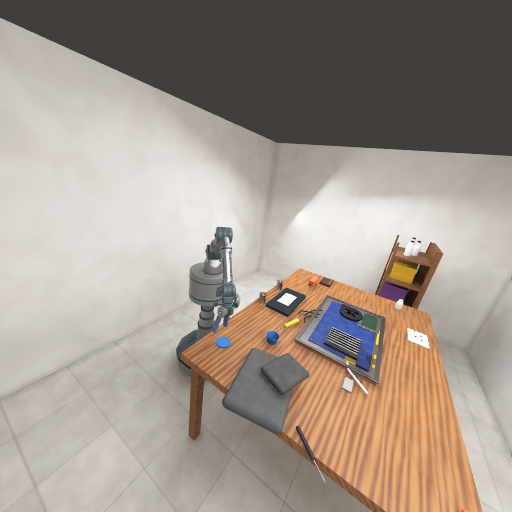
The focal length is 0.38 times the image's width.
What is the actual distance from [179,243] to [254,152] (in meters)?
1.813

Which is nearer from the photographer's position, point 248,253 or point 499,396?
point 499,396

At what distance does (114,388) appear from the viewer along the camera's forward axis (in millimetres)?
1789

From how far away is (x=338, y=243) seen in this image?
11.475 feet

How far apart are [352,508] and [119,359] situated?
211.7 cm

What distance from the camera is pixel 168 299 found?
8.830ft

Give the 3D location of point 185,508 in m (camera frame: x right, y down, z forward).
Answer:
(-0.402, 1.439, 1.218)

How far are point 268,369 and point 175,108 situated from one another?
2.358 meters

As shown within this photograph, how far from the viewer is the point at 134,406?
5.515ft

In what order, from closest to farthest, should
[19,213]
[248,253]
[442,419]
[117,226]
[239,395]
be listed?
1. [239,395]
2. [442,419]
3. [19,213]
4. [117,226]
5. [248,253]

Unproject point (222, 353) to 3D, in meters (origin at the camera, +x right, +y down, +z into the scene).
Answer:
(-0.207, 0.601, 1.318)

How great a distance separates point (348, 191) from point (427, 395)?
107.17 inches

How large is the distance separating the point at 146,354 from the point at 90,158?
181.3 centimetres

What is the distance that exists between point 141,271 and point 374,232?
3158mm

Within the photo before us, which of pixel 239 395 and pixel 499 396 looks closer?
pixel 239 395

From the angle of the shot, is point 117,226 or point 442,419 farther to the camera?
point 117,226

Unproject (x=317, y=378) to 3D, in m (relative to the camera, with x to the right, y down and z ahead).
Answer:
(0.358, 0.713, 1.244)

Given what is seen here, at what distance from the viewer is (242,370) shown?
3.805 ft

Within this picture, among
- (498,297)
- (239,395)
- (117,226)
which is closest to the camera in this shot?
(239,395)

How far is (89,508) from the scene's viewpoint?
1.169m

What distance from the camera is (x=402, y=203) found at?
292.2 cm

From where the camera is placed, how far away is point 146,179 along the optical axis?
2012 mm

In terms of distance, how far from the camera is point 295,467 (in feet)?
4.799
